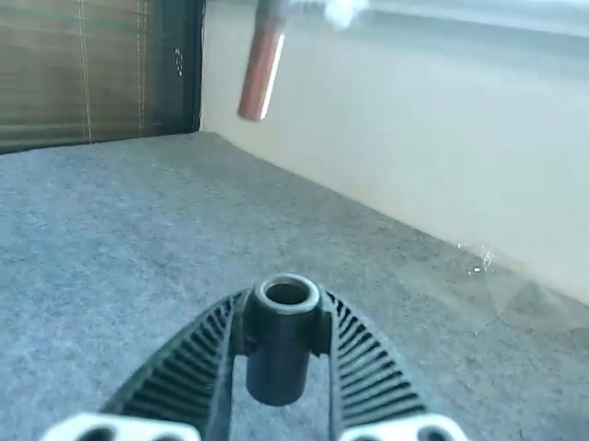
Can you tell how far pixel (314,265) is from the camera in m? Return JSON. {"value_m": 0.422}
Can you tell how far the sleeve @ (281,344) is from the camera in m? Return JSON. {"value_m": 0.110}
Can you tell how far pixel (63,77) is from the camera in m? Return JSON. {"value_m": 0.603}
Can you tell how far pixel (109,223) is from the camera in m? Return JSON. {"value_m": 0.445}
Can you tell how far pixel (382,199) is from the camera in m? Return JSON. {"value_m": 0.568}
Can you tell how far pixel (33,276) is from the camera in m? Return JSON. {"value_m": 0.347}
